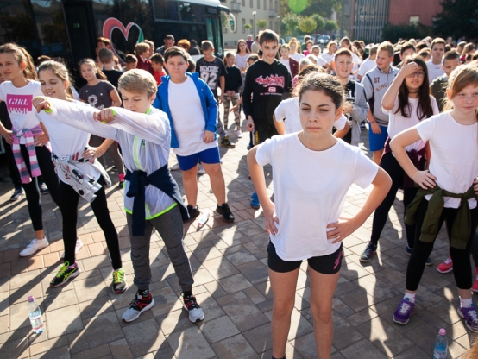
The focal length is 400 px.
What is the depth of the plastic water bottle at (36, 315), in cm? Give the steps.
Endpoints: (31, 295), (39, 333)
Real size: about 30.6 cm
Size in the image = sqrt((39 - 31)^2 + (333 - 295)^2) = 39 px
Depth = focal length * real size / size in the image = 400 * 30.6 / 39 = 313.8 cm
